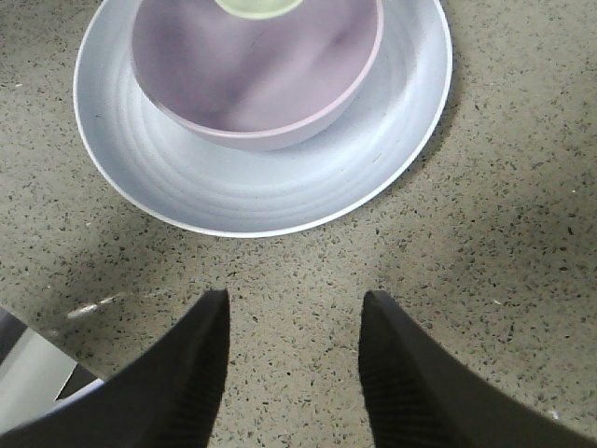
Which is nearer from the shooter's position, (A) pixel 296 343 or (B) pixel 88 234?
(A) pixel 296 343

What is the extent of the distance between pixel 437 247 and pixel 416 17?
0.448ft

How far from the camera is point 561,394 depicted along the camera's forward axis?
216 millimetres

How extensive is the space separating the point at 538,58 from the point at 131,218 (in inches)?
10.39

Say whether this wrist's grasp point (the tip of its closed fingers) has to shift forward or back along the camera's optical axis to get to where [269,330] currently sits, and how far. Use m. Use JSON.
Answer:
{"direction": "forward", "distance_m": 0.121}

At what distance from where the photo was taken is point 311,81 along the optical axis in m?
0.282

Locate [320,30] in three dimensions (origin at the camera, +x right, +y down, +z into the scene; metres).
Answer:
(0.013, -0.111, 0.289)

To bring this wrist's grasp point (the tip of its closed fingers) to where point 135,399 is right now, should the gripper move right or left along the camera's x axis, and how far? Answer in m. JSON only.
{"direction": "left", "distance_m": 0.024}

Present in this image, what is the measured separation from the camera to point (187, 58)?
271mm

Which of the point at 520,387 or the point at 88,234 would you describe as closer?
the point at 520,387

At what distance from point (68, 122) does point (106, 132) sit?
5.3 centimetres

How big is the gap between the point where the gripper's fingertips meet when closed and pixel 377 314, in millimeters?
25

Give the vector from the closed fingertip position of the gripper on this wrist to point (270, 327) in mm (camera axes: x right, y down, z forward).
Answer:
(-15, 32, 122)

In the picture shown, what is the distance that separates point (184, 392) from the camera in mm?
74

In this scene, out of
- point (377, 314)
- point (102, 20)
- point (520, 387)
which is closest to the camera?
point (377, 314)

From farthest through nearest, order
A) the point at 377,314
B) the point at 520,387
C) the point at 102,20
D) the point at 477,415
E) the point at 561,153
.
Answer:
1. the point at 102,20
2. the point at 561,153
3. the point at 520,387
4. the point at 377,314
5. the point at 477,415

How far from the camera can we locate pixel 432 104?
0.790 feet

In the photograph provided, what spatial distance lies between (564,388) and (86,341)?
0.796ft

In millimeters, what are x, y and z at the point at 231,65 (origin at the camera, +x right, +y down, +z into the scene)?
(-42, -91, 293)

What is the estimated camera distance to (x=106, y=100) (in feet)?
0.914

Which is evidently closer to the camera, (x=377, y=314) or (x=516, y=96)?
(x=377, y=314)

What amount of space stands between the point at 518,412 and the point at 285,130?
16.6 centimetres

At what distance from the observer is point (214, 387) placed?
0.101 metres

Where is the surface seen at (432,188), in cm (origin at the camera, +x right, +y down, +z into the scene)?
(7.5, -1.2, 25.9)

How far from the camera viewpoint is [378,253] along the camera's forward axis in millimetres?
249

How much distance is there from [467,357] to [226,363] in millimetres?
154

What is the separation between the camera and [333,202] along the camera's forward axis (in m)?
0.240
